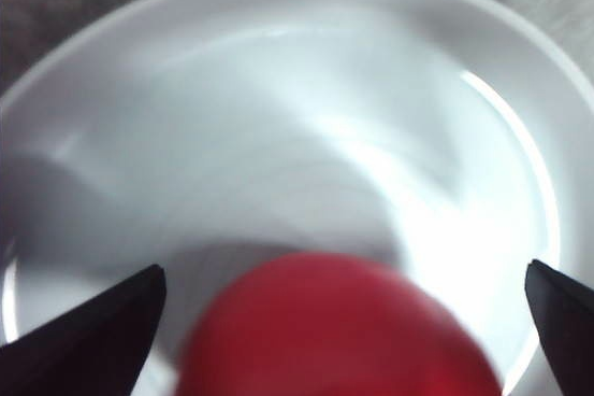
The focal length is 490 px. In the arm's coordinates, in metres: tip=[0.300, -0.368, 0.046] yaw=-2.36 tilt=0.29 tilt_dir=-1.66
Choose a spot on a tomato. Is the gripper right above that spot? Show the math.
Tomato: pixel (334, 341)
Going straight down, the gripper lands at: (351, 276)
Gap right in the picture ≈ -0.009 m
Gap up in the picture ≈ -0.005 m
Picture right, in the arm's axes = (cos(yaw), sin(yaw)) = (cos(-2.36), sin(-2.36)) = (-0.710, -0.704)
Picture up, in the arm's axes = (-sin(yaw), cos(yaw)) = (0.704, -0.710)
Move = gap right * picture right + gap up * picture up = -0.009 * (-0.710, -0.704) + (-0.005) * (0.704, -0.710) = (0.003, 0.010) m
Target = tip + move = (0.300, -0.368) + (0.003, 0.010) = (0.303, -0.358) m
Distance to move = sqrt(0.003^2 + 0.010^2) = 0.010 m
Lined up (within 0.02 m)? 0.010 < 0.02, so yes
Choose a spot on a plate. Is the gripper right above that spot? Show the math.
Plate: pixel (318, 115)
Going straight down, the gripper lands at: (351, 276)
Gap right in the picture ≈ -0.006 m
Gap up in the picture ≈ 0.040 m
Picture right, in the arm's axes = (cos(yaw), sin(yaw)) = (cos(-2.36), sin(-2.36)) = (-0.710, -0.704)
Picture up, in the arm's axes = (-sin(yaw), cos(yaw)) = (0.704, -0.710)
Move = gap right * picture right + gap up * picture up = -0.006 * (-0.710, -0.704) + 0.040 * (0.704, -0.710) = (0.032, -0.024) m
Target = tip + move = (0.300, -0.368) + (0.032, -0.024) = (0.332, -0.392) m
Distance to move = sqrt(0.032^2 + (-0.024)^2) = 0.040 m
Lined up (within 0.02 m)? 0.040 >= 0.02, so no
